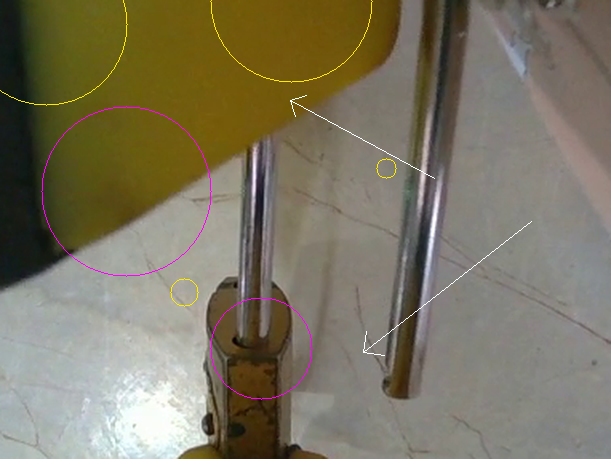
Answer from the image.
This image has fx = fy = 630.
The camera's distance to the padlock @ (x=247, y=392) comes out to 0.087 metres.
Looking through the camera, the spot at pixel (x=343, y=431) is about 0.116 metres away.
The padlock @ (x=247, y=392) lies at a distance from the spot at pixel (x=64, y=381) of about 0.064 metres.
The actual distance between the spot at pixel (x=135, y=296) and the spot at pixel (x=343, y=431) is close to 0.050 metres.
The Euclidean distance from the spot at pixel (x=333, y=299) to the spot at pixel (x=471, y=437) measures 0.034 metres.
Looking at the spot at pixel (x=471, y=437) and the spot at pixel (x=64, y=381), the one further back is the spot at pixel (x=64, y=381).
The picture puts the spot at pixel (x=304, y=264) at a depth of 0.118 metres.
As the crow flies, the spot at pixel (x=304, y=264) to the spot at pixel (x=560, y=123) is 0.049 metres.
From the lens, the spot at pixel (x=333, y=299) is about 0.117 metres away.
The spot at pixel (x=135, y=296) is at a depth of 0.128 metres.
